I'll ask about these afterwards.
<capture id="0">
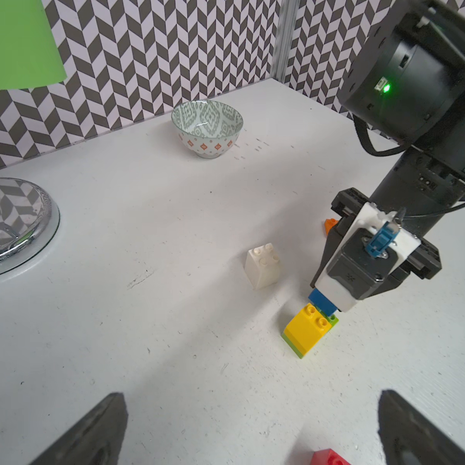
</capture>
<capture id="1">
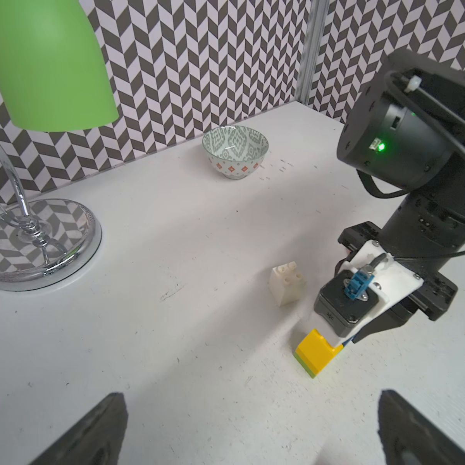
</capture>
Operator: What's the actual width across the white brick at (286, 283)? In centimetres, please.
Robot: around 4.3 cm
